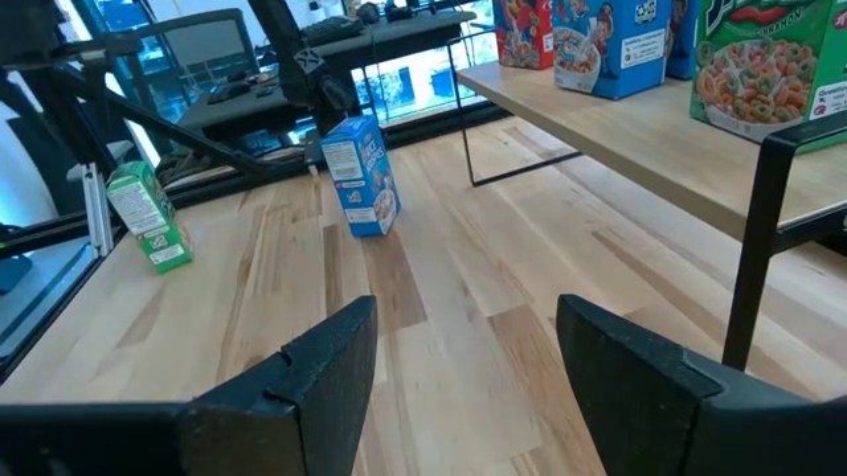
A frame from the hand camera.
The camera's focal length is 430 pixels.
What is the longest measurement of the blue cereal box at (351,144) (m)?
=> I make the blue cereal box at (351,144) about 0.132 m.
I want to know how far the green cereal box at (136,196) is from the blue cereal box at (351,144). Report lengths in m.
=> That's roughly 0.262 m.
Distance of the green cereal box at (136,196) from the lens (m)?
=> It's about 0.486 m away.
